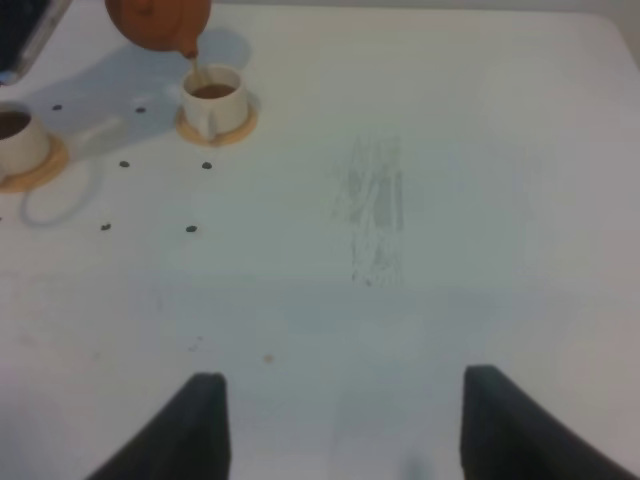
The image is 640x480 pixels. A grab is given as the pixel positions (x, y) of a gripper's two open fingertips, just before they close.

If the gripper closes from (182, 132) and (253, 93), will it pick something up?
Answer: Yes

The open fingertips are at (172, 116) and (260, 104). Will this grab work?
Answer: Yes

